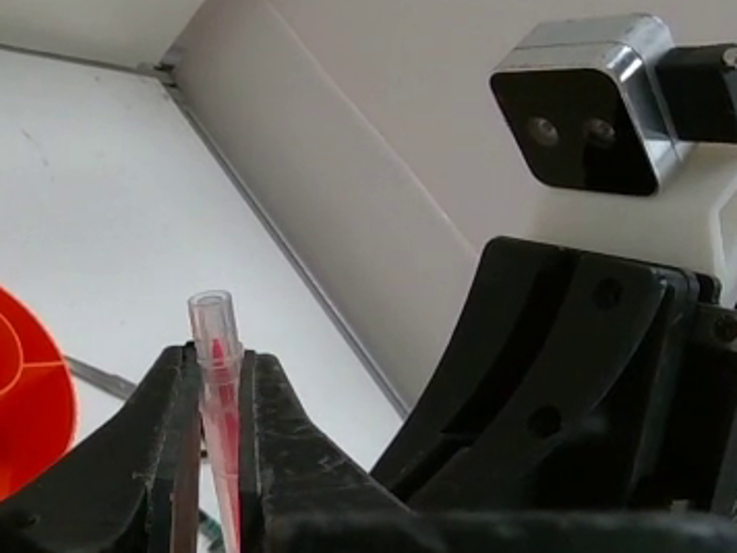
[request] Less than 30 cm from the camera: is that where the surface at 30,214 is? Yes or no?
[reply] no
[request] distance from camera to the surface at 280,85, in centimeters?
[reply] 95.1 cm
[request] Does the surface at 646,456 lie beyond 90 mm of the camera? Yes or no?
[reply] yes
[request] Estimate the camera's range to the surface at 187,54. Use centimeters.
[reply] 100.8 cm
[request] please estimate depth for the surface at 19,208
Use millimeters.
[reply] 615 mm
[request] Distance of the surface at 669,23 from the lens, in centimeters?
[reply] 76.2 cm
